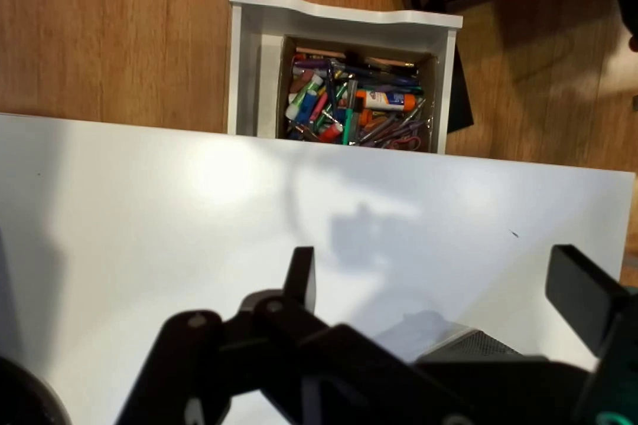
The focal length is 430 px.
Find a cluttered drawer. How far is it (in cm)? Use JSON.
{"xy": [339, 77], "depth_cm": 68.4}
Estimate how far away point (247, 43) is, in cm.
60.1
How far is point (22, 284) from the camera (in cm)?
34.7
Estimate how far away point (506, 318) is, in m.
0.39
